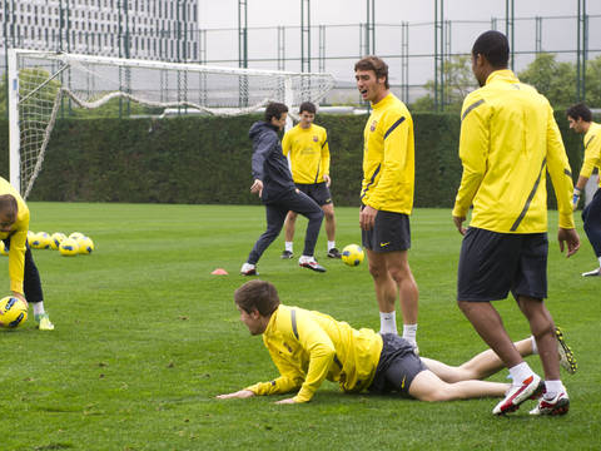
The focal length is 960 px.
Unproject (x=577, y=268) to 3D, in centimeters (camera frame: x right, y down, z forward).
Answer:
(362, 56, 1249)

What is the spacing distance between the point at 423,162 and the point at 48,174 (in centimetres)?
1363

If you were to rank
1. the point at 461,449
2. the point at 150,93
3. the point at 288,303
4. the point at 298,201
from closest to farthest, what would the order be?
the point at 461,449
the point at 288,303
the point at 298,201
the point at 150,93

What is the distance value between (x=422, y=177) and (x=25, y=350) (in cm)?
2416

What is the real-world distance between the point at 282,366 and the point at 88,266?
7857 mm

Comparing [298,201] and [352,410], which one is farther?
[298,201]

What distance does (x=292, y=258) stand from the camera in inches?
555

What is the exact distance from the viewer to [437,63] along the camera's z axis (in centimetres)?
3714

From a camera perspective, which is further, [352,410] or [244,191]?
[244,191]

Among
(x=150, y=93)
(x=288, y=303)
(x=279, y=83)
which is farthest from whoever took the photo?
(x=150, y=93)

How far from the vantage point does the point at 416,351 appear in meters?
5.95

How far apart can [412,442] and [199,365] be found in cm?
233

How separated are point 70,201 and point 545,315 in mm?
30951

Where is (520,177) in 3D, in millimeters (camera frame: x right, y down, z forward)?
(1156, -253, 5040)

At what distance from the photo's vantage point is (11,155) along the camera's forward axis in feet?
62.6

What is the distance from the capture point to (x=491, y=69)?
5.21 m

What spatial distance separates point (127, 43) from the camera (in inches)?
1643

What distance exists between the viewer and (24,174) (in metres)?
22.9

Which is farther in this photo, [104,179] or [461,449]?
[104,179]

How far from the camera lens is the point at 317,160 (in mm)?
14076

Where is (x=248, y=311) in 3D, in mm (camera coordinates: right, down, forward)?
(-292, 481, 5394)

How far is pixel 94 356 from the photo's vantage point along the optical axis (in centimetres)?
690

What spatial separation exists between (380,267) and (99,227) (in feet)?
46.5
